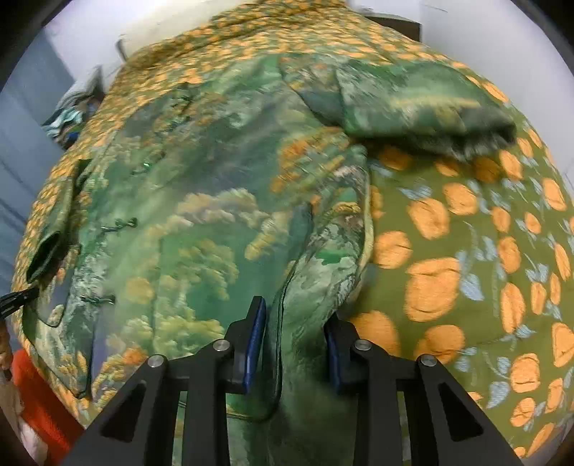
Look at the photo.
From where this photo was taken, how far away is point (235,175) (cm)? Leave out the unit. 16.4
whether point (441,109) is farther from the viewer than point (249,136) Nope
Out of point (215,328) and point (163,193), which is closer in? point (215,328)
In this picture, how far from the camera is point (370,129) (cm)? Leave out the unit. 13.7
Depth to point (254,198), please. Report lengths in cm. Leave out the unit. 14.9
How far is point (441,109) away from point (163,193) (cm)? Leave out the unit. 24.2
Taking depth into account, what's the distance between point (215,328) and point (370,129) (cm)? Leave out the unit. 16.7
